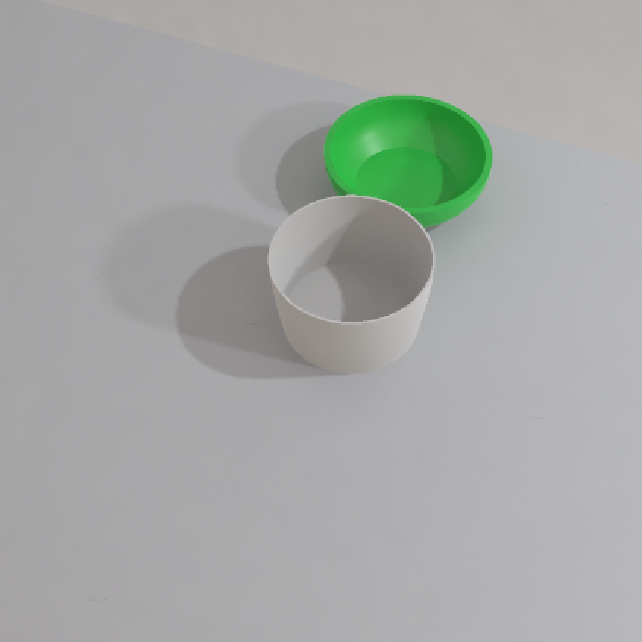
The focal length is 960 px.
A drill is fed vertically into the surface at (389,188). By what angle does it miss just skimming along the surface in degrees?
approx. 90 deg
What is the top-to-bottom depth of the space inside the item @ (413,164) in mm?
approx. 32 millimeters
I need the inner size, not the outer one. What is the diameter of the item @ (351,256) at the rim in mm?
approx. 98 millimeters
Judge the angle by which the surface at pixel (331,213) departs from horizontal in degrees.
approx. 87 deg
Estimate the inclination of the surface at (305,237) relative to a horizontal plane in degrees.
approx. 85 deg
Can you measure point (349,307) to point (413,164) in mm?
approx. 138 millimeters
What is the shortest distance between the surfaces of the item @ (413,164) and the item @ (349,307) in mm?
approx. 15 millimeters
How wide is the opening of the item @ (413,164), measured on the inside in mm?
approx. 109 millimeters
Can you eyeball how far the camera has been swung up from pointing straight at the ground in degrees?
approx. 36 deg
